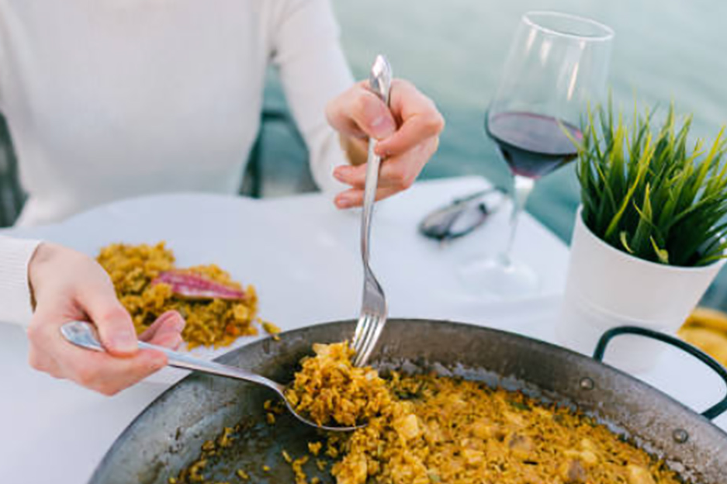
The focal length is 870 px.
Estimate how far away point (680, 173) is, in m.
0.584
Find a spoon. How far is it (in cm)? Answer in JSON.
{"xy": [188, 362], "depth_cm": 49.6}
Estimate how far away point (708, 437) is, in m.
0.532
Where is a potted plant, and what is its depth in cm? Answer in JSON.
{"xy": [652, 226], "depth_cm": 59.0}
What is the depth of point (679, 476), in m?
0.538
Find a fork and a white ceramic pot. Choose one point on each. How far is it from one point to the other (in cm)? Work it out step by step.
Fork: pixel (371, 283), depth: about 58.9 cm
White ceramic pot: pixel (624, 299), depth: about 61.3 cm
Offset in the image plane: about 17.9 cm
Depth offset = 61.3 - 58.9 = 2.4 cm
Distance = sqrt(offset in the image plane^2 + depth offset^2) = sqrt(17.9^2 + 2.4^2) = 18.1 cm
